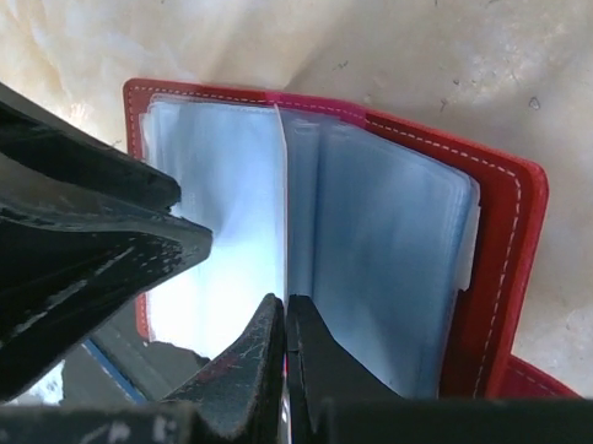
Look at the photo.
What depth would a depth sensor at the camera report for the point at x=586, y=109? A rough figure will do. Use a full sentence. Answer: From the lens, the point at x=586, y=109 is about 125 mm away.
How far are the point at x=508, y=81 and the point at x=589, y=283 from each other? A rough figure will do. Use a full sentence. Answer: In the real scene, the point at x=508, y=81 and the point at x=589, y=283 are separated by 57 mm, point to point.
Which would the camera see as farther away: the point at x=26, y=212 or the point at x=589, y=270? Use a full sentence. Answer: Between the point at x=26, y=212 and the point at x=589, y=270, the more distant from the lens is the point at x=589, y=270.
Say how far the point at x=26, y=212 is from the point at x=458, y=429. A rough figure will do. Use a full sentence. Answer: A string stretched from the point at x=26, y=212 to the point at x=458, y=429 would measure 97 mm.
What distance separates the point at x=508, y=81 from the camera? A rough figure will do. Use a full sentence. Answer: In camera coordinates, the point at x=508, y=81 has a depth of 132 mm.
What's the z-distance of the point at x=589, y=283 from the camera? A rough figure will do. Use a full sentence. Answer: The distance from the camera to the point at x=589, y=283 is 137 mm.
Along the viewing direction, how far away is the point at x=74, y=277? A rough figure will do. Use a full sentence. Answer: The estimated depth of the point at x=74, y=277 from the camera is 139 mm.
